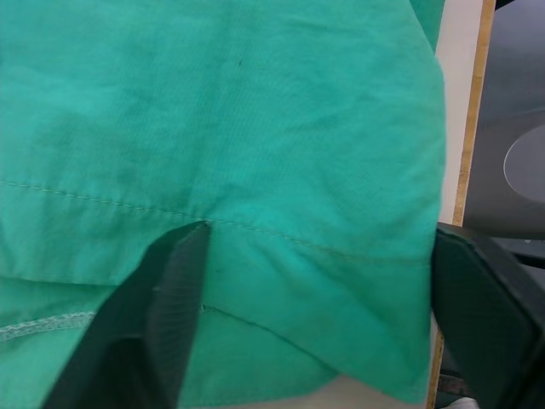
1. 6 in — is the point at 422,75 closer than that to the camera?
yes
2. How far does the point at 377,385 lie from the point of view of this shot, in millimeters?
86 mm
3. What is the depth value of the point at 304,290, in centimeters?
9.0 cm
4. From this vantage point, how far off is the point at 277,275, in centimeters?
9.2 cm
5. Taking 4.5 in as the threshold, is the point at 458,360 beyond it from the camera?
no
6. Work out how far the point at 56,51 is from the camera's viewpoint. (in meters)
0.092 m
